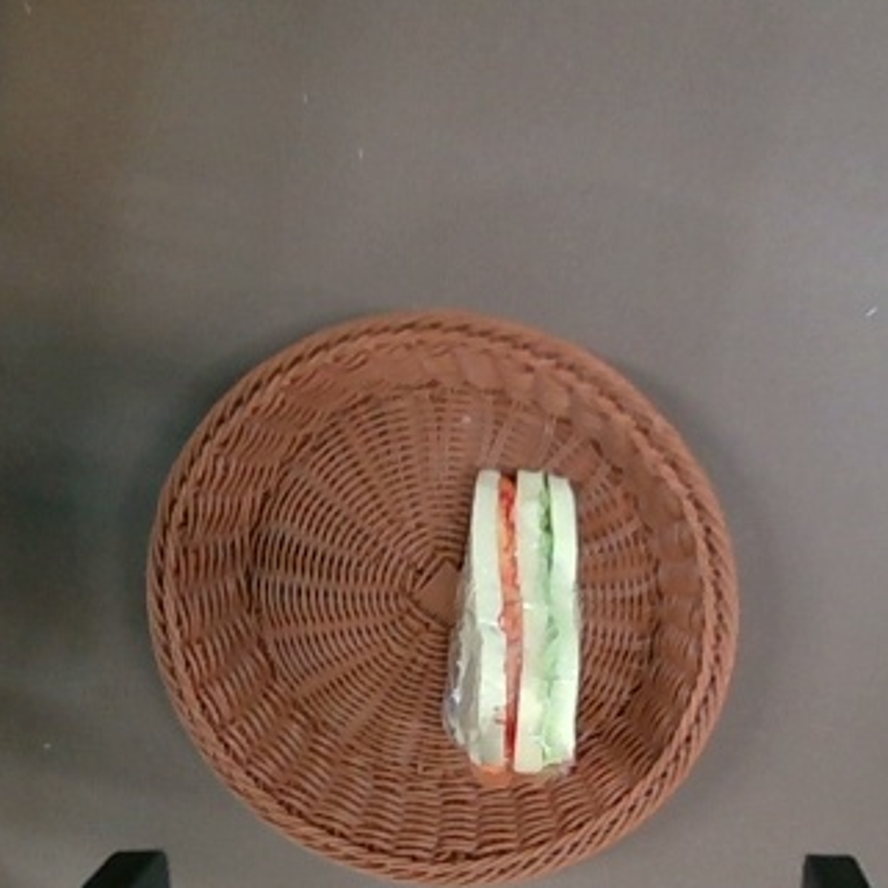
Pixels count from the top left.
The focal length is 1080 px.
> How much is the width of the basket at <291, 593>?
29.2 cm
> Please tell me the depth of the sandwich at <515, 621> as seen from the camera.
48.8 cm
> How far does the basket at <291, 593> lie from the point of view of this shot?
57.3 cm
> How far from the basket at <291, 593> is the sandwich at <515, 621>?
15.0 cm
